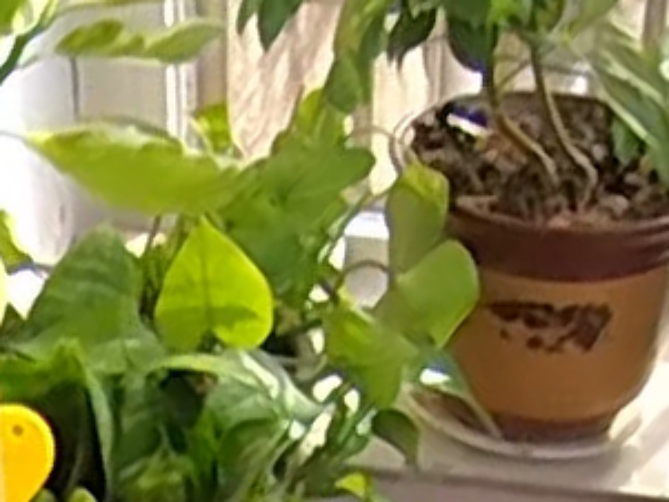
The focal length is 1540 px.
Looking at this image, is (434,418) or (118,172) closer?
(118,172)

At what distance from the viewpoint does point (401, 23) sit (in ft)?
2.603

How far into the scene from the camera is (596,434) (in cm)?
91.3

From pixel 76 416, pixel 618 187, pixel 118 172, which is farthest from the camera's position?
pixel 618 187

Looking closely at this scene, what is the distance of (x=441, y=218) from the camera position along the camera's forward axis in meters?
0.833

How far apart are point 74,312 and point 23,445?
10.7 centimetres

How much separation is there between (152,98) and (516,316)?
36.8 cm

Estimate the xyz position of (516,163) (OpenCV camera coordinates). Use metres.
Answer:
(0.105, -0.051, 0.887)

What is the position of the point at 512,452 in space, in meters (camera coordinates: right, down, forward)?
(0.105, 0.119, 0.905)

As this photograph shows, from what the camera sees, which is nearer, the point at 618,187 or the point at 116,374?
the point at 116,374

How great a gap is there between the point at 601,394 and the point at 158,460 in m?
0.411

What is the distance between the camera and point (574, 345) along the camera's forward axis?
2.838 ft

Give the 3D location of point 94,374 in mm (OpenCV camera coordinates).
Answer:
(-89, 46, 573)

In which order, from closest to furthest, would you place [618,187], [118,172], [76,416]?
1. [118,172]
2. [76,416]
3. [618,187]

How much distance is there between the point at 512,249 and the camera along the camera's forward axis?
32.63 inches

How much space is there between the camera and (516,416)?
0.906 metres

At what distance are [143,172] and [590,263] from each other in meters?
0.529

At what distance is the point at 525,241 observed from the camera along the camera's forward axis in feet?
2.700

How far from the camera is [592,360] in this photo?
87.9 cm

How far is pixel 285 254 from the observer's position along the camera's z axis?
73.5cm

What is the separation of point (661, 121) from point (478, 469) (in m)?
0.250

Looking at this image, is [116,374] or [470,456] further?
[470,456]

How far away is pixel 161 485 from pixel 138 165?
240 millimetres
